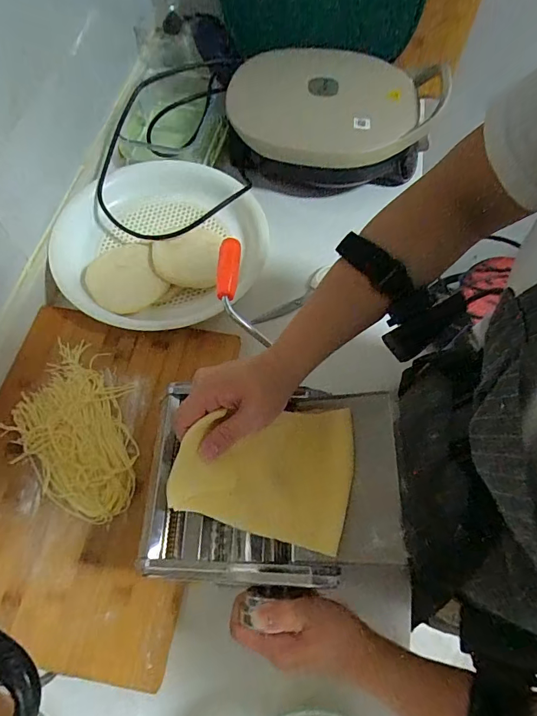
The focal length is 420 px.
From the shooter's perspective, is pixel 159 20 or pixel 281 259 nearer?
pixel 281 259

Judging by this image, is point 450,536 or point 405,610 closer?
point 450,536

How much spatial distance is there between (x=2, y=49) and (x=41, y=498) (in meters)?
0.605

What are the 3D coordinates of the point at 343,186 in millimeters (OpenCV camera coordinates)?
(122, -280, 685)

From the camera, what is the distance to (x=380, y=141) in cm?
62.7

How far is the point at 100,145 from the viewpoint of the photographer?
0.672 meters

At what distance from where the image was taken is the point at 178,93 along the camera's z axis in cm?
75.9

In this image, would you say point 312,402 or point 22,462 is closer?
point 312,402

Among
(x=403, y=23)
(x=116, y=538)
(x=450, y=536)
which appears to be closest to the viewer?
(x=450, y=536)

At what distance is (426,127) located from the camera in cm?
63.8

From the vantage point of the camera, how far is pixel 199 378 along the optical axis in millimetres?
349

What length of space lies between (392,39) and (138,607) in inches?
37.23

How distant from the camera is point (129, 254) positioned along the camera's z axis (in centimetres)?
61.2

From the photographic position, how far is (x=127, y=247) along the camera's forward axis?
0.618 metres

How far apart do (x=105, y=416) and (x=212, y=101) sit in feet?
1.784

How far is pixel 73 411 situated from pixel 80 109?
32.51 inches

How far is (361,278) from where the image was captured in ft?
1.146

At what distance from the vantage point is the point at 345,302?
14.10 inches

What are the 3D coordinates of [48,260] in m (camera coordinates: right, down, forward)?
(-0.308, -0.137, 0.591)

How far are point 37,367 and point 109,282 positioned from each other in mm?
147

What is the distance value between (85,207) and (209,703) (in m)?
0.659

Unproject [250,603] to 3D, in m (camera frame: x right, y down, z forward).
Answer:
(-0.014, 0.201, 0.346)

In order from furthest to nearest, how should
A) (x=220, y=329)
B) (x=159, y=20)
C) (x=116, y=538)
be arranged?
1. (x=159, y=20)
2. (x=220, y=329)
3. (x=116, y=538)
